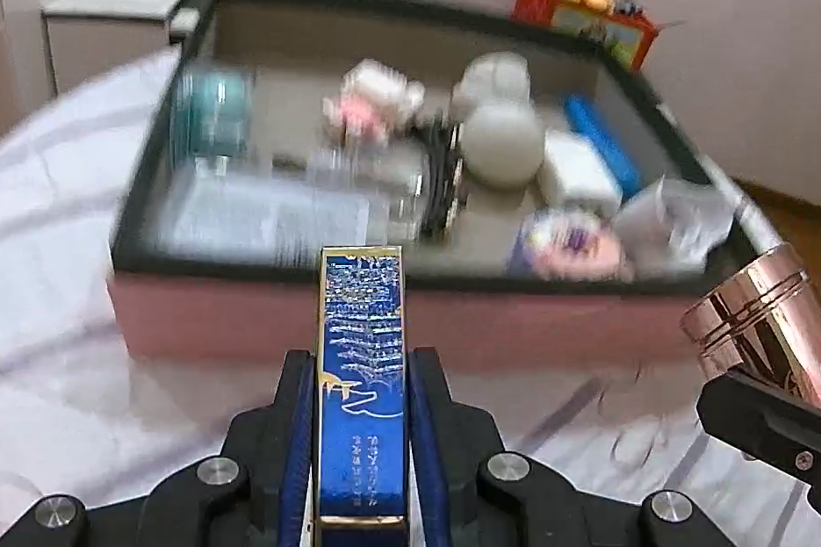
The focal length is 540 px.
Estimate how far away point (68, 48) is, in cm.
103.6
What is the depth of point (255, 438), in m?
0.09
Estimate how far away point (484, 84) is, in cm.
28.5
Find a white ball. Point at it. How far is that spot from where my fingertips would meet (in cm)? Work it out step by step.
Where the fingertips would meet: at (354, 368), depth: about 13.1 cm
White ball: at (501, 138), depth: about 27.3 cm
Forward = object depth - fingertip depth = 27.3 - 13.1 = 14.2 cm
Right of the fingertips: about 7.7 cm
Down from the fingertips: about -8.2 cm
Straight-line distance = sqrt(forward^2 + right^2 + down^2) = sqrt(14.2^2 + 7.7^2 + (-8.2)^2) = 18.1 cm
